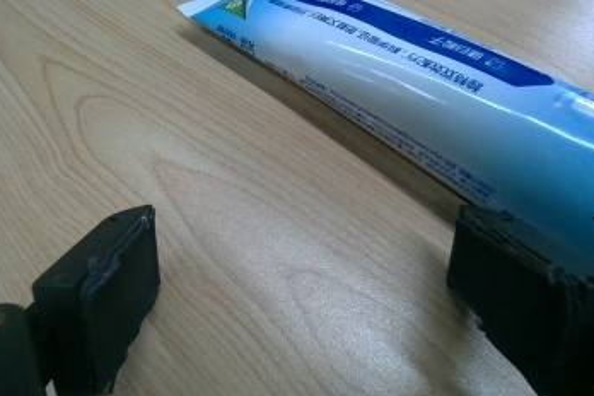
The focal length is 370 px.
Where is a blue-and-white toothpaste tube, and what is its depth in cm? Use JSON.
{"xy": [523, 140], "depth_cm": 8.9}
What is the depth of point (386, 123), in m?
0.11
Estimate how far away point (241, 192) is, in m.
0.12
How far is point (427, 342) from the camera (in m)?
0.09
